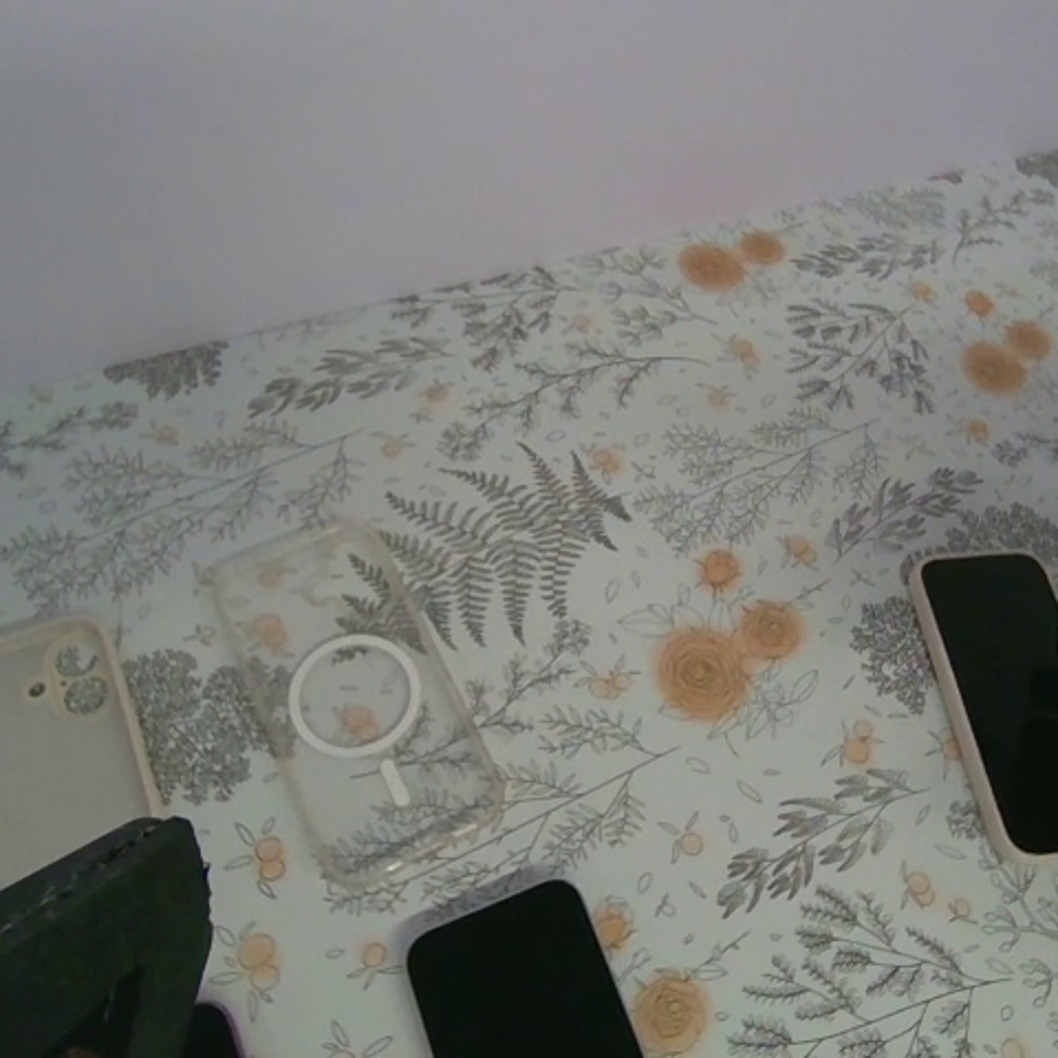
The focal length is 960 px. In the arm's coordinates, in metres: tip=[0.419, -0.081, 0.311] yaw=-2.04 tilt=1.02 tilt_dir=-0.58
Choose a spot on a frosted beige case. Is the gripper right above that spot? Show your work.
Frosted beige case: at (31, 772)
Where the gripper would land: below the picture
Offset right in the picture ≈ -0.197 m
Offset up in the picture ≈ 0.100 m
Picture right, in the arm's axes = (cos(yaw), sin(yaw)) = (cos(-2.04), sin(-2.04)) = (-0.452, -0.892)
Picture up, in the arm's axes = (-sin(yaw), cos(yaw)) = (0.892, -0.452)
Move = offset right * picture right + offset up * picture up = -0.197 * (-0.452, -0.892) + 0.100 * (0.892, -0.452) = (0.178, 0.131) m
Goal = tip + move = (0.419, -0.081) + (0.178, 0.131) = (0.597, 0.050) m
Length of the move = sqrt(0.178^2 + 0.131^2) = 0.221 m
Lined up (within 0.02 m)? 0.221 >= 0.02, so no
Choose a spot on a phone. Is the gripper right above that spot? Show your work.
Phone: at (1050, 783)
Where the gripper would land: below the picture
Offset right in the picture ≈ 0.231 m
Offset up in the picture ≈ 0.114 m
Picture right, in the arm's axes = (cos(yaw), sin(yaw)) = (cos(-2.04), sin(-2.04)) = (-0.452, -0.892)
Picture up, in the arm's axes = (-sin(yaw), cos(yaw)) = (0.892, -0.452)
Move = offset right * picture right + offset up * picture up = 0.231 * (-0.452, -0.892) + 0.114 * (0.892, -0.452) = (-0.003, -0.258) m
Goal = tip + move = (0.419, -0.081) + (-0.003, -0.258) = (0.416, -0.339) m
Length of the move = sqrt((-0.003)^2 + (-0.258)^2) = 0.258 m
Lined up (within 0.02 m)? 0.258 >= 0.02, so no
